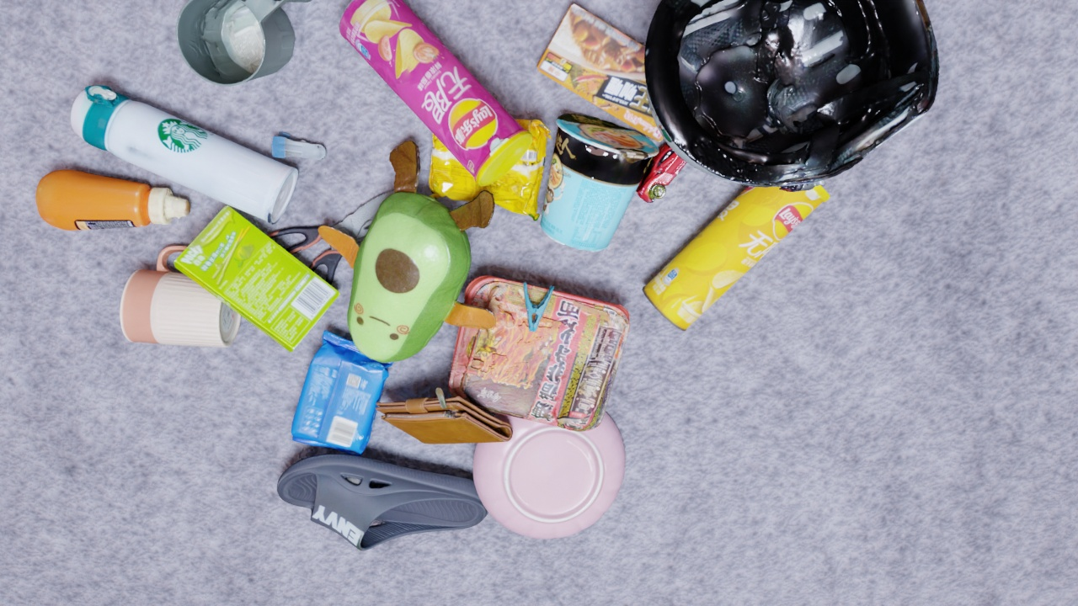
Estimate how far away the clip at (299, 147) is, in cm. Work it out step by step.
Edges: (271, 145), (326, 148)
Real size parallel to the image plane ≈ 6.0 cm
Apparent size = √((326 − 271)² + (148 − 145)²) = 55 px
Focal length ≈ 770 px
Depth = focal length × real size ÷ apparent size = 770 × 6.0 ÷ 55 = 84.0 cm
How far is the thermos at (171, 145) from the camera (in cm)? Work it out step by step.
Edges: (72, 105), (289, 199)
Real size parallel to the image plane ≈ 25.2 cm
Apparent size = √((289 − 72)² + (199 − 105)²) = 236 px
Depth = focal length × real size ÷ apparent size = 770 × 25.2 ÷ 236 = 82.2 cm
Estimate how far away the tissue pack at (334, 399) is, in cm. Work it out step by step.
Edges: (351, 340), (319, 446)
Real size parallel to the image plane ≈ 13.4 cm
Apparent size = √((351 − 319)² + (446 − 340)²) = 111 px
Depth = focal length × real size ÷ apparent size = 770 × 13.4 ÷ 111 = 93.0 cm
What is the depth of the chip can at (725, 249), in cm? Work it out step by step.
Edges: (670, 322), (820, 185)
Real size parallel to the image plane ≈ 22.2 cm
Apparent size = √((820 − 670)² + (322 − 185)²) = 203 px
Depth = focal length × real size ÷ apparent size = 770 × 22.2 ÷ 203 = 84.2 cm
